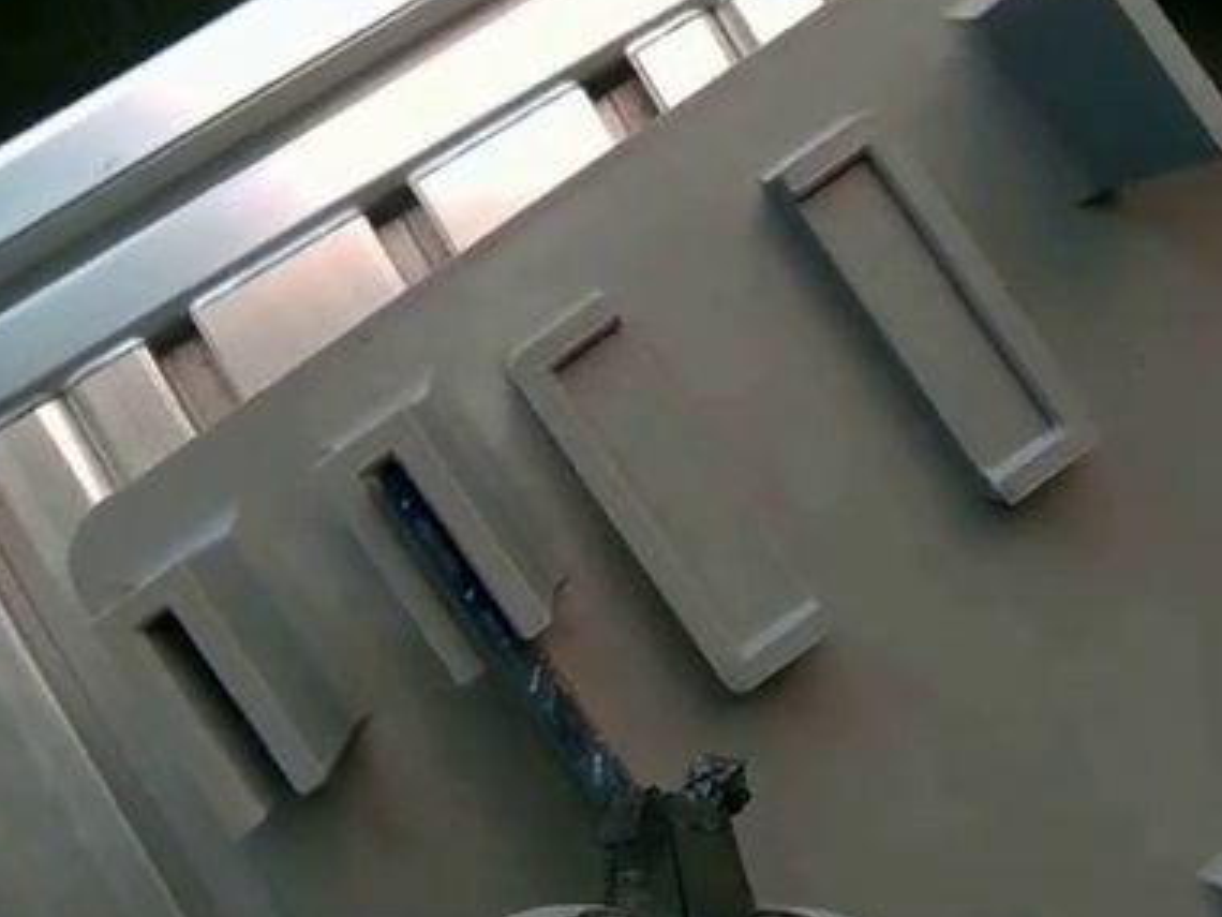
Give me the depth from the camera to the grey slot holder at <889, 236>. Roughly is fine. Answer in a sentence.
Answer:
Its depth is about 0.18 m.
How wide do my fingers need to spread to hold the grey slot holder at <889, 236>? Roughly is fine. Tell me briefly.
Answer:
0.02 m, roughly.
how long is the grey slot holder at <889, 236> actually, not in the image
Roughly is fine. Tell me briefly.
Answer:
Somewhere around 0.06 m.
